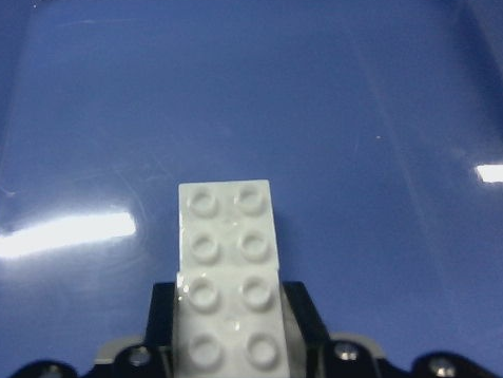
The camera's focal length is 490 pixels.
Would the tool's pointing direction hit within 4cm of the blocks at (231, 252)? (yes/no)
yes
